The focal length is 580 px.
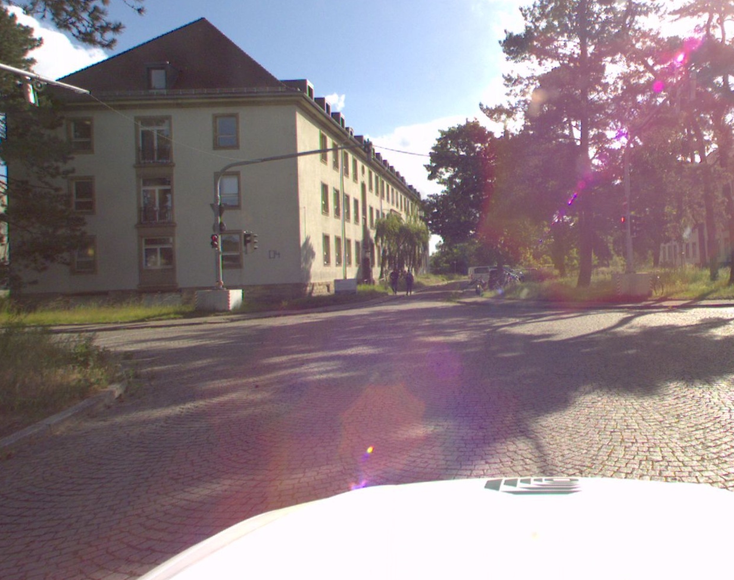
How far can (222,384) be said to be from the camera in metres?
9.25

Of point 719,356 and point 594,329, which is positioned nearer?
point 719,356

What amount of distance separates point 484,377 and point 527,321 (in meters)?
8.10

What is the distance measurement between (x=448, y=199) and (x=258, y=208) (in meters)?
14.6

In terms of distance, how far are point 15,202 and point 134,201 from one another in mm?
6749

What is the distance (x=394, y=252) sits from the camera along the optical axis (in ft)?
184

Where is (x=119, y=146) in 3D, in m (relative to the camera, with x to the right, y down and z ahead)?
(-13.66, -8.41, 38.54)

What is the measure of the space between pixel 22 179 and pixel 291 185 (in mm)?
15306

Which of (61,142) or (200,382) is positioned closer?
(200,382)

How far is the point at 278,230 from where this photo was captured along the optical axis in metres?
36.6

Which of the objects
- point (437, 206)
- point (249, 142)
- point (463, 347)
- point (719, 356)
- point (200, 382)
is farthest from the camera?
point (437, 206)

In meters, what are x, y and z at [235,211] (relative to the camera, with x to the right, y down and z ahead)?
(-7.15, -4.62, 37.12)

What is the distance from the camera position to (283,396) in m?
7.89

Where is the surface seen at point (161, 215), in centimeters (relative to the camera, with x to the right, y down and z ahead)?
(-1225, -473, 4134)

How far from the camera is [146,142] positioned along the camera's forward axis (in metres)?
40.1

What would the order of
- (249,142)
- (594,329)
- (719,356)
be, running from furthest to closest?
(249,142), (594,329), (719,356)

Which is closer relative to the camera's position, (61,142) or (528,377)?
(528,377)

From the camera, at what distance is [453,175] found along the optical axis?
47.4m

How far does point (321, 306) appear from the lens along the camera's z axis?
3265 centimetres

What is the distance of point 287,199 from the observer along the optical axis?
119 ft

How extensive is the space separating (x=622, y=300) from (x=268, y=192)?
22.7 m

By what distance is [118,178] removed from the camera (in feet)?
127

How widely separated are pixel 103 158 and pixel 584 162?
28.0 metres
